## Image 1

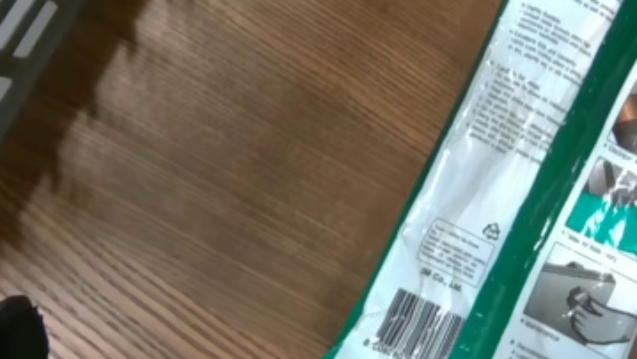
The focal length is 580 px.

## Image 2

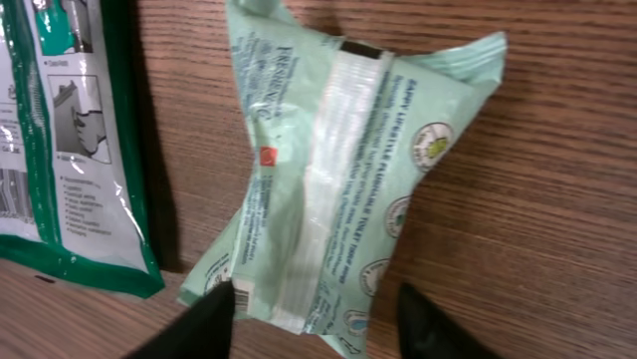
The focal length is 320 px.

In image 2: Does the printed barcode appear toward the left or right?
left

